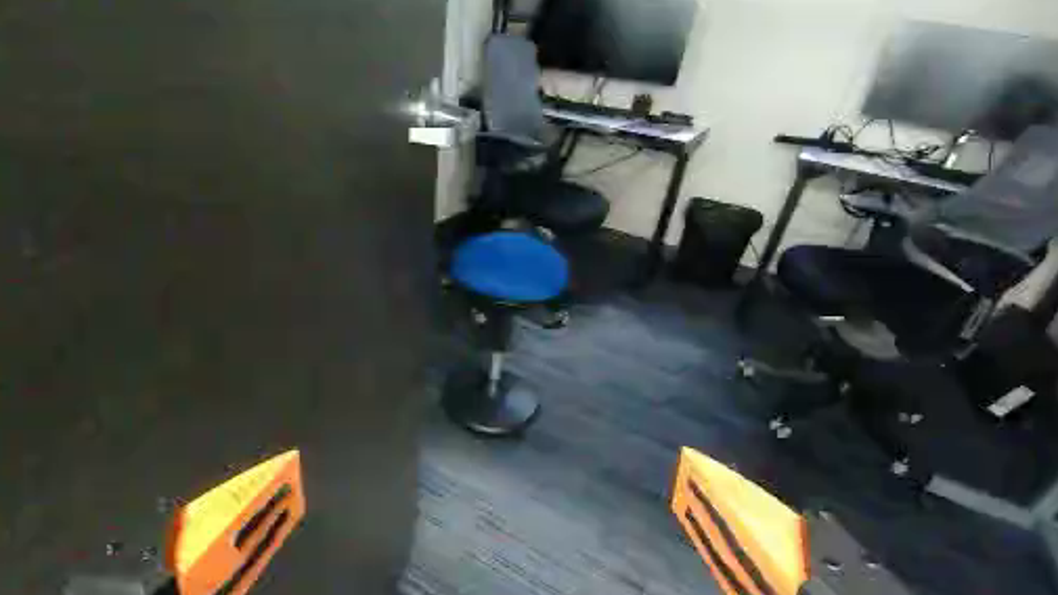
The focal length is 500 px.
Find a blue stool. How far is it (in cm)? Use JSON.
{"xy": [510, 271], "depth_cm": 131.6}
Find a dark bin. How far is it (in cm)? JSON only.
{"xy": [713, 239], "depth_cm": 259.8}
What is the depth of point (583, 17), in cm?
250.9
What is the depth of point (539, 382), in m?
1.855
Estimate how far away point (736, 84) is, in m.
2.434
